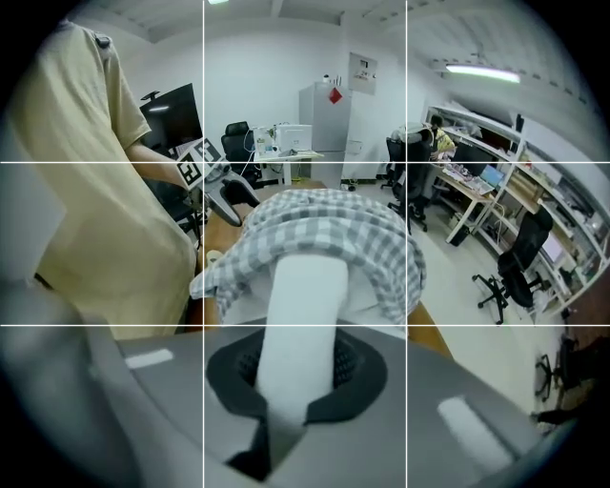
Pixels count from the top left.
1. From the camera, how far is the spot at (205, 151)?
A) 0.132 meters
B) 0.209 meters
B) 0.209 meters
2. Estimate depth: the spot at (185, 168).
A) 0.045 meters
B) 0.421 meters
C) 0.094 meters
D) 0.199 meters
D) 0.199 meters
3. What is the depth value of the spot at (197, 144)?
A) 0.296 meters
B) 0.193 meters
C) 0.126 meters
B) 0.193 meters
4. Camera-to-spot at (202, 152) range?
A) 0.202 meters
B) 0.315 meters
A) 0.202 meters
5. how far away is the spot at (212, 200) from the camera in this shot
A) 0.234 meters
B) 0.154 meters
A) 0.234 meters
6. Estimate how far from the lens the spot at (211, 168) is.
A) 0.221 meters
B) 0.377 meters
A) 0.221 meters
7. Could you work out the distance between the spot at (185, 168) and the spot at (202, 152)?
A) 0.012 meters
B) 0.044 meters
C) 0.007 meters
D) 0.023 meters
B) 0.044 meters
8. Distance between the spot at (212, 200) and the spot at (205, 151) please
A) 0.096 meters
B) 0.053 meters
A) 0.096 meters
